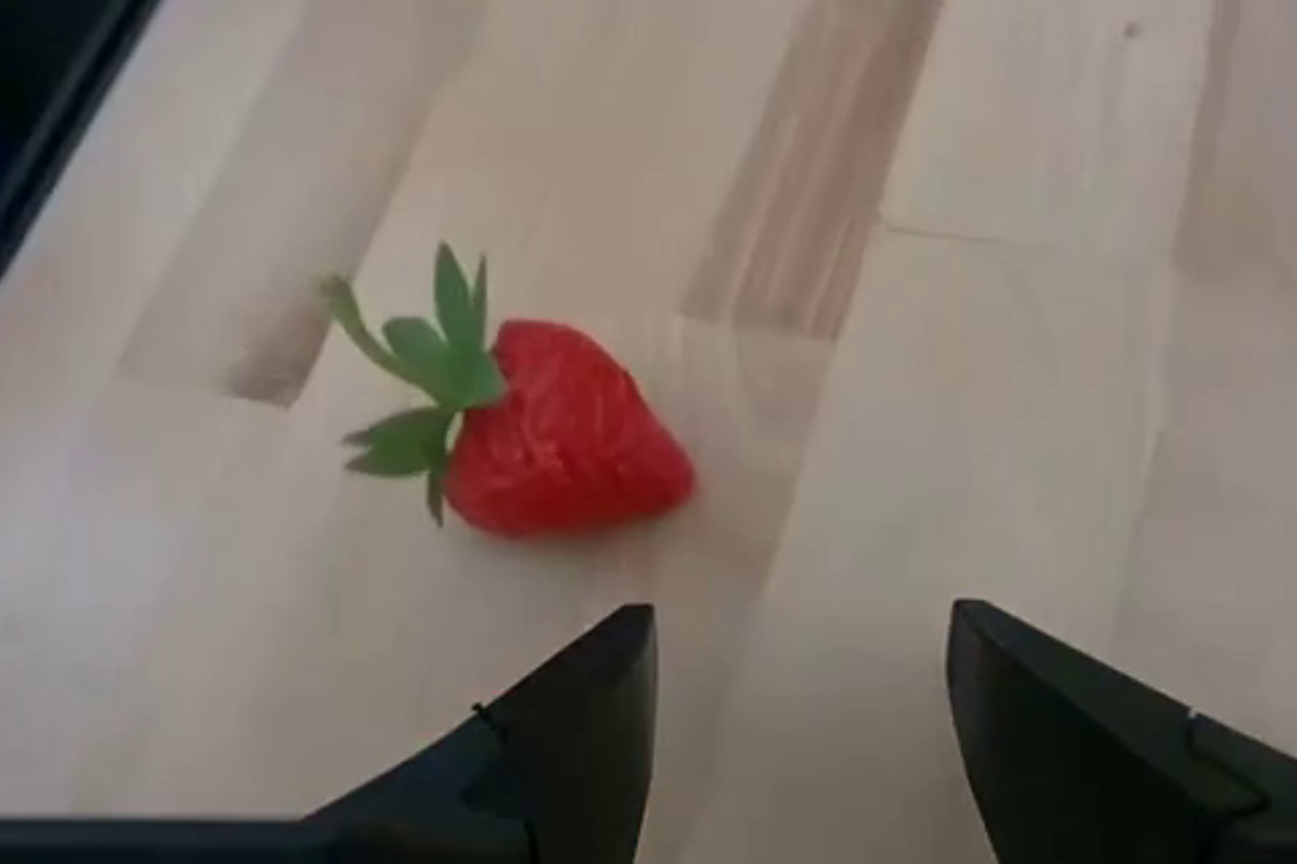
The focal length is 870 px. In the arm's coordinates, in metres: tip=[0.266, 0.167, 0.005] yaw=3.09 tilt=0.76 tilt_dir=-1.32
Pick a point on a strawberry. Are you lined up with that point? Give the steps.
Strawberry: pixel (566, 461)
Spot straight below the gripper: (821, 660)
Error right in the image ≈ -0.030 m
Error up in the image ≈ 0.024 m
Image right, in the arm's axes = (cos(yaw), sin(yaw)) = (cos(3.09), sin(3.09)) = (-0.999, 0.052)
Image up, in the arm's axes = (-sin(yaw), cos(yaw)) = (-0.052, -0.999)
Move = error right * image right + error up * image up = -0.030 * (-0.999, 0.052) + 0.024 * (-0.052, -0.999) = (0.029, -0.026) m
Target = tip + move = (0.266, 0.167) + (0.029, -0.026) = (0.295, 0.141) m
Length of the move = sqrt(0.029^2 + (-0.026)^2) = 0.039 m
Lined up (within 0.02 m)? 0.039 >= 0.02, so no
